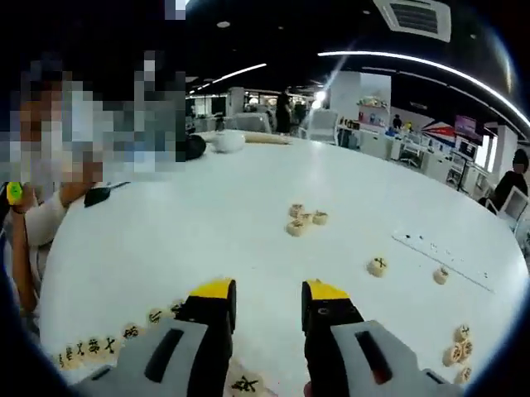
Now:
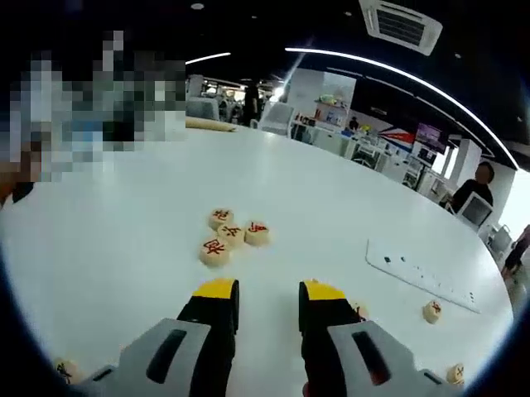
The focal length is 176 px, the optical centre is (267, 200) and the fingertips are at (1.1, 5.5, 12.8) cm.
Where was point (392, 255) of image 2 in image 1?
[414, 234]
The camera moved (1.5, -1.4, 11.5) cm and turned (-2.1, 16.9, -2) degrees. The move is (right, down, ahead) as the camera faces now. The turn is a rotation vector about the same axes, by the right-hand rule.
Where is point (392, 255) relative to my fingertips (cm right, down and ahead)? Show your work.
Match in image 1: (414, 234)
Lens distortion: too large to triangulate
Estimated depth ≈ 18.5 cm
Right of the camera ≈ 17.0 cm
Down from the camera ≈ 7.4 cm
Offset = (right, down, depth) − fingertips = (17.0, 7.4, 18.5) − (1.1, 5.5, 12.8) = (15.9, 1.9, 5.7) cm
Between the fingers? no
